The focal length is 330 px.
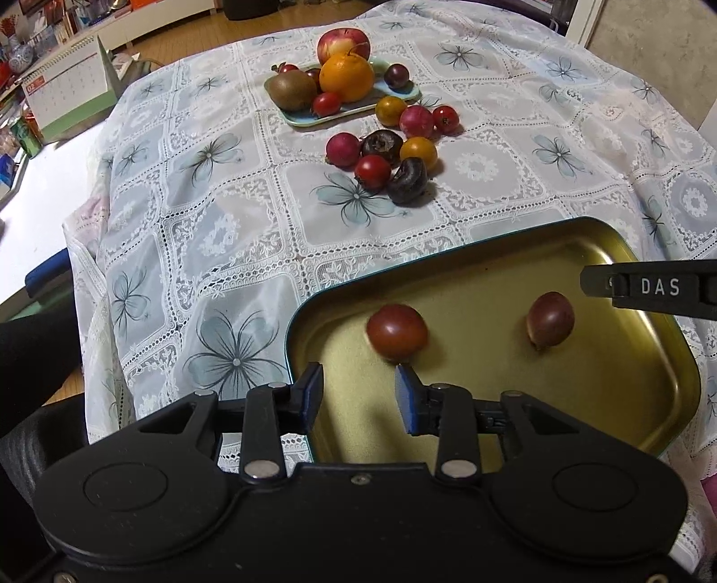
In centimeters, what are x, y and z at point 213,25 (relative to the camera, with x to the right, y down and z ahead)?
(-102.0, -182.5, 156.4)

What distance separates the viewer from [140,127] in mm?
410

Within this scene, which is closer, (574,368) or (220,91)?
(574,368)

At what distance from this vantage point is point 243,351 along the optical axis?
228 mm

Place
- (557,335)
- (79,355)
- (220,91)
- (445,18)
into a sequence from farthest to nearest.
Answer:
(445,18) > (220,91) > (79,355) > (557,335)

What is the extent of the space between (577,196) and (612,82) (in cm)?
38.4

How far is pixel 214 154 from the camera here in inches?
12.94

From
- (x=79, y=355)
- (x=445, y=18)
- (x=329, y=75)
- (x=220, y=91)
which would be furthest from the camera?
(x=445, y=18)

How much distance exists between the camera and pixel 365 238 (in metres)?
0.27

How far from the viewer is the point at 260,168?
0.31 meters

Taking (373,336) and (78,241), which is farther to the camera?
(78,241)

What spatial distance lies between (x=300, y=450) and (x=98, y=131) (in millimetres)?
864

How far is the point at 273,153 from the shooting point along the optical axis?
31.7 cm

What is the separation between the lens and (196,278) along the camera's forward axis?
0.26 meters

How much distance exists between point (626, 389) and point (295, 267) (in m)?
0.29

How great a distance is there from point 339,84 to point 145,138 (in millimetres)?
304

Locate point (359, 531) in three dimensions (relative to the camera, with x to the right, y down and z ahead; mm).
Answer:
(0, 40, 45)

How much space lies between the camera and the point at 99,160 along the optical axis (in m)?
0.47

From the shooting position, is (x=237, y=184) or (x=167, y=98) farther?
(x=167, y=98)

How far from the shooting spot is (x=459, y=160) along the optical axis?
32.2 cm

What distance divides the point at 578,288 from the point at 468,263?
0.11m

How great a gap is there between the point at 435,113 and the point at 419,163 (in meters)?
0.11

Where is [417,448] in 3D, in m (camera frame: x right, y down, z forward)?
(0.036, 0.102, 0.200)
